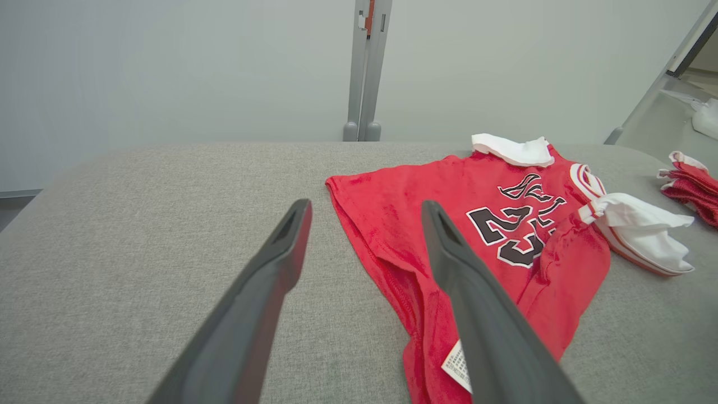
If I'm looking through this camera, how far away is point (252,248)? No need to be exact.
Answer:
about 26cm
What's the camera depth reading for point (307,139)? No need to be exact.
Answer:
about 76cm
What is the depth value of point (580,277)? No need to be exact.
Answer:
about 26cm
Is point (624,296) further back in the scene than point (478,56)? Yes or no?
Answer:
no
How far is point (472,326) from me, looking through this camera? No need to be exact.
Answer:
about 6cm
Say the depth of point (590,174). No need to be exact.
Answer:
about 44cm
